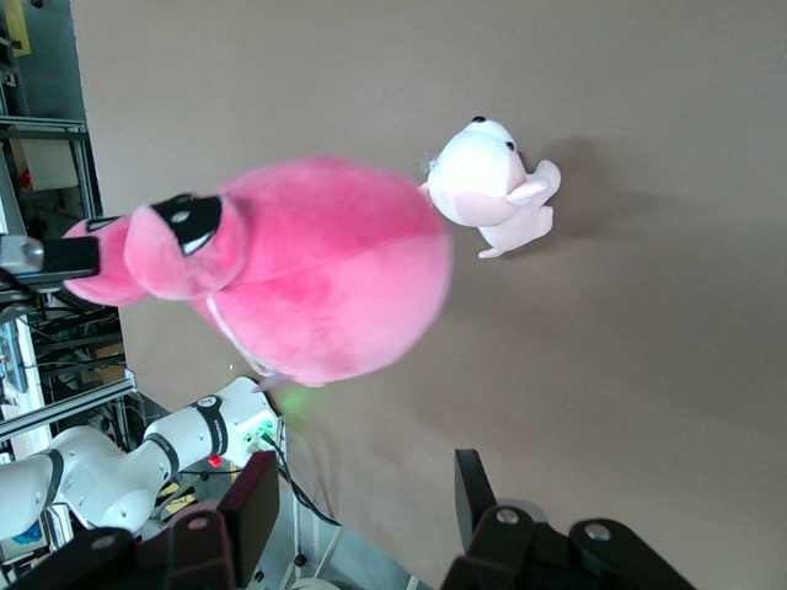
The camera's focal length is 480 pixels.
Question for the scene: gripper goes 11 inches ahead in its facing direction — is the pink toy seen at <315, 261> still beyond it? Return JSON.
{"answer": false}
Where does the pink toy seen at <315, 261> sit, left or right, with respect to the gripper? Return JSON.
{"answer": "left"}
in the cam frame, jaws up or down toward the pink toy seen at <315, 261>
Return JSON.
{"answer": "up"}
